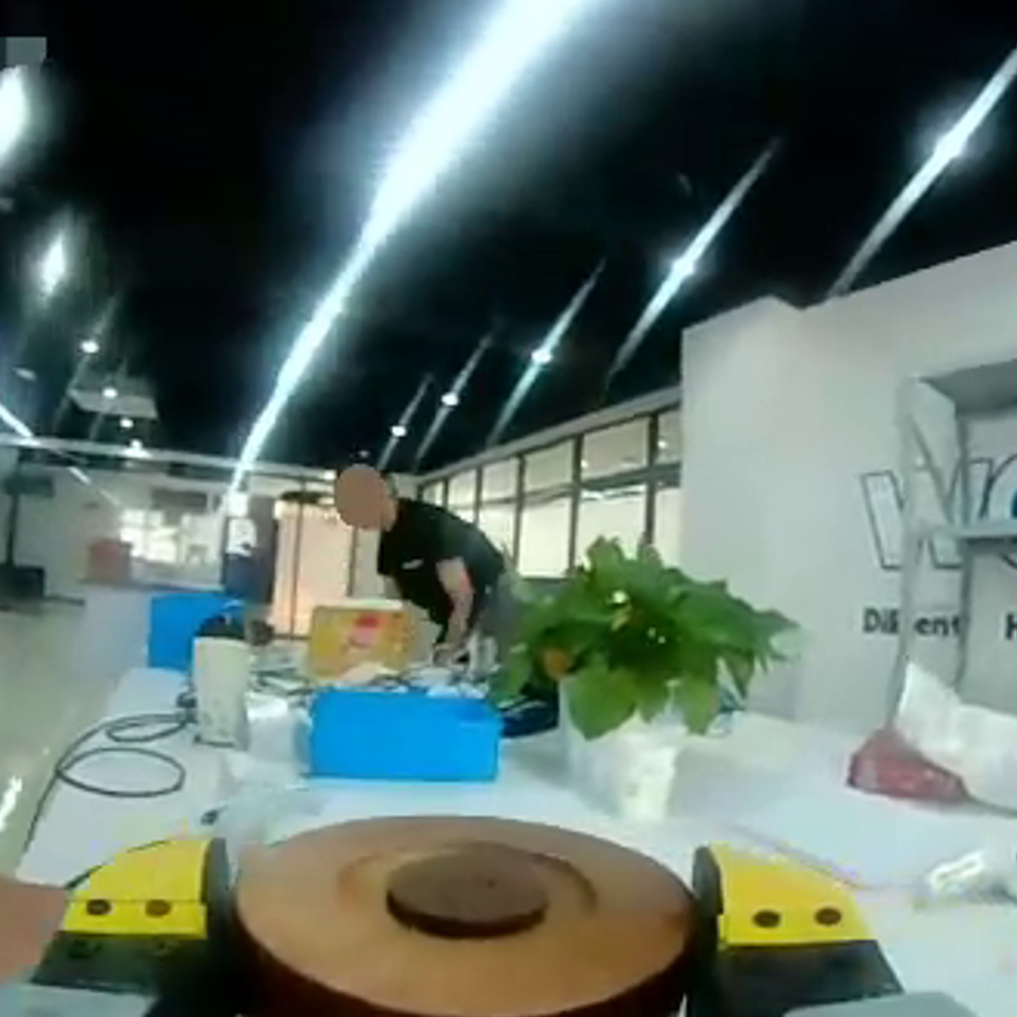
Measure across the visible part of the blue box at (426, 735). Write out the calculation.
Real size ~ 21.6 cm
Endpoints: (310, 735), (499, 735)
Size in the image = 499 - 310 = 189 px
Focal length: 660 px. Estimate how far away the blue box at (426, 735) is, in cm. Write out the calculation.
Distance = focal length * real size / size in the image = 660 * 21.6 / 189 = 75.4 cm
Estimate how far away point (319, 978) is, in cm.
6.4
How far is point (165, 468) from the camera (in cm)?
557.2
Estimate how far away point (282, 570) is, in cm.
566.2
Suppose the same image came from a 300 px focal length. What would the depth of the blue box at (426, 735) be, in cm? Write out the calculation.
Distance = focal length * real size / size in the image = 300 * 21.6 / 189 = 34.3 cm
